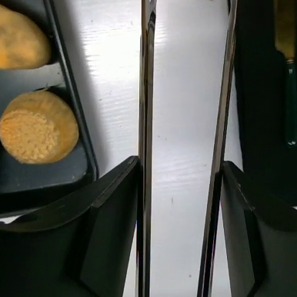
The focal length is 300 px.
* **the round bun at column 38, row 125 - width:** 6.5 centimetres.
